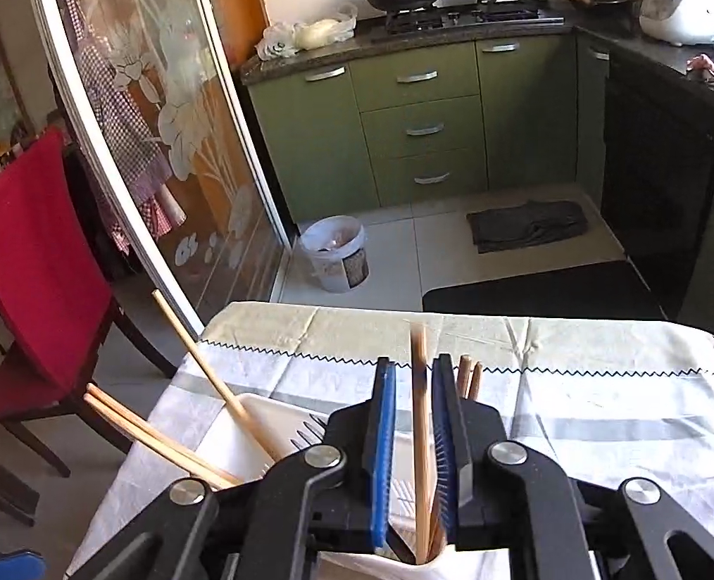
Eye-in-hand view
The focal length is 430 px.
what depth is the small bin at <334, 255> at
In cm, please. It's about 153.2 cm away.
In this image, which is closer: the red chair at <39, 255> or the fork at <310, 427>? The fork is closer to the camera.
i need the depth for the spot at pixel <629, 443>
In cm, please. It's roughly 29.8 cm from the lens.
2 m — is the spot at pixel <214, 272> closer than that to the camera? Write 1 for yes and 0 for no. 1
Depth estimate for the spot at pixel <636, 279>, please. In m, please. 1.273 m or so.
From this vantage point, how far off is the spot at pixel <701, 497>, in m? About 0.236 m.
